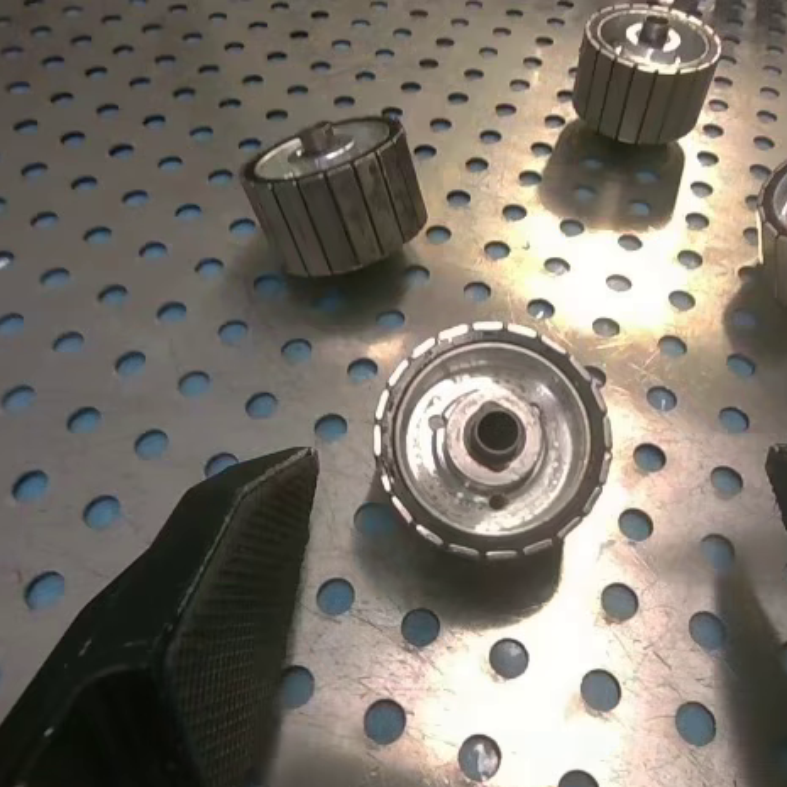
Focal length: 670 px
Input: If the arm is centered on the ribbed silver metal roller at x=332, y=193 and needs to be centered on the small silver-grey metal roller at x=649, y=58, does it move left or right in the camera view?
1) left 2) right
Output: 2)
Input: If the arm must stay on the far side of the ribbed silver metal roller at x=332, y=193 from the small silver-grey metal roller at x=649, y=58, which side of the ribbed silver metal roller at x=332, y=193 should it be on, left or right?
1) left 2) right
Output: 1)
